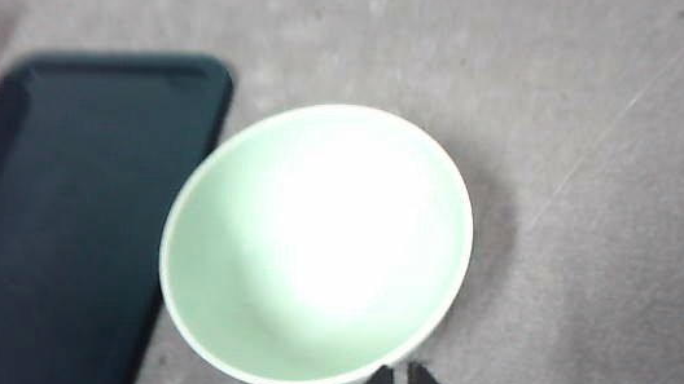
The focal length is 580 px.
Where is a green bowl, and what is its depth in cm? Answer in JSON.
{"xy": [316, 245], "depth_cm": 31.4}
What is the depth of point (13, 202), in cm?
34.1
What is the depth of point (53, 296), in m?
0.312
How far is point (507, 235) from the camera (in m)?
0.301
